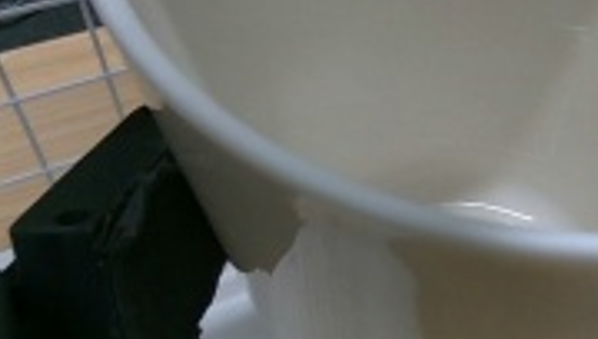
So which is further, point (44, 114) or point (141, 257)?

point (44, 114)

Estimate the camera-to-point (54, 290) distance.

around 7.7 cm

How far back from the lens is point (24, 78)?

around 33.6 cm

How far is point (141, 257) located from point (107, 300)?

around 0.6 cm

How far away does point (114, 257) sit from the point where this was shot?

around 7.5 cm

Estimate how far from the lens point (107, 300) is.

around 7.6 cm

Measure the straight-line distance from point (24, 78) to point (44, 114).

around 3.3 cm

